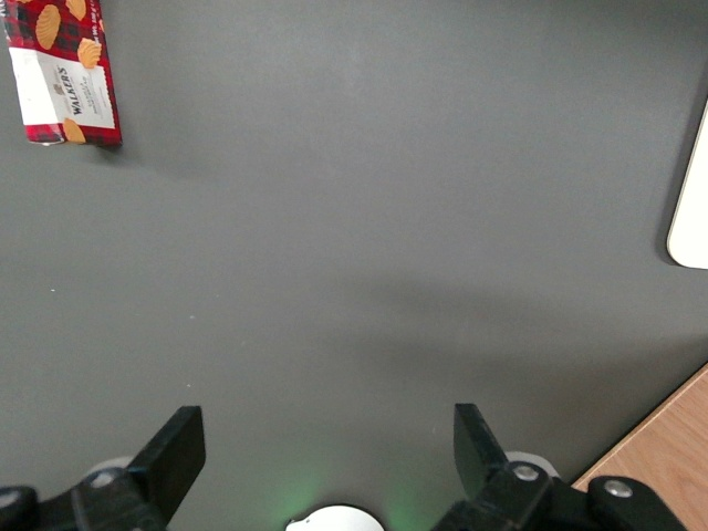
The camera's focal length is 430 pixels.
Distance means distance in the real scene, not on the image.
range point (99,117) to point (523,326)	605 millimetres.
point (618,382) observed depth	593 millimetres.
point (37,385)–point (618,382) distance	871 millimetres.
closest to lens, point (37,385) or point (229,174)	Point (229,174).
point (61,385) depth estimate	666 millimetres.
